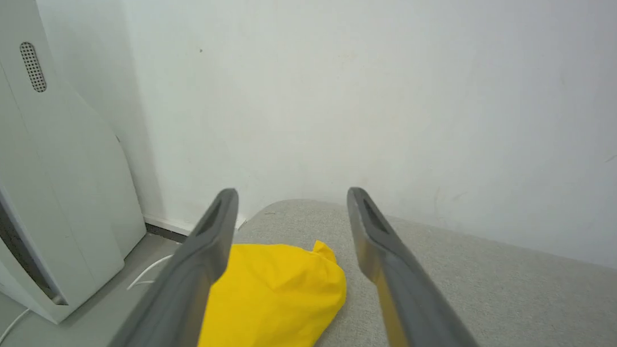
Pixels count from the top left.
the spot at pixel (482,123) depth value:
0.468m
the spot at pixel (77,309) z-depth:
0.680m
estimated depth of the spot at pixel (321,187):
0.636m
